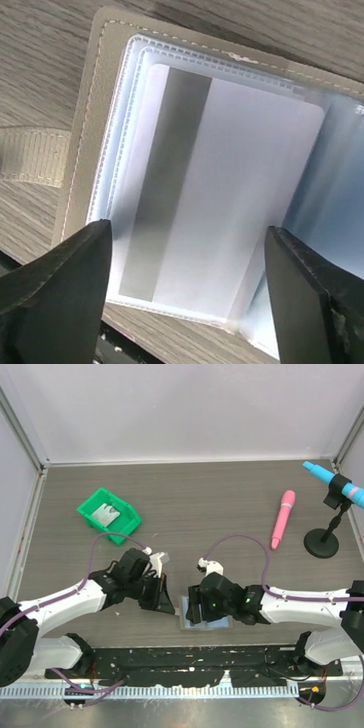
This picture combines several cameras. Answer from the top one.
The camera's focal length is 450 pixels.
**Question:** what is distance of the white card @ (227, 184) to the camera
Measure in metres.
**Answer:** The depth is 0.142 metres.

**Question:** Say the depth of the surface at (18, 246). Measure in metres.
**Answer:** Depth: 0.226 metres.

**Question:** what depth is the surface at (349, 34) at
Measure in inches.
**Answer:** Somewhere near 5.2 inches.

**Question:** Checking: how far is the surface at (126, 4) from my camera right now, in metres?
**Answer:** Roughly 0.161 metres.

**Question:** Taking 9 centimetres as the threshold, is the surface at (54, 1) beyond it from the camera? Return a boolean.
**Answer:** True

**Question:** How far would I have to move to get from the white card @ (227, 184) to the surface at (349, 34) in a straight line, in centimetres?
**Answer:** About 5.9 centimetres, straight-line.

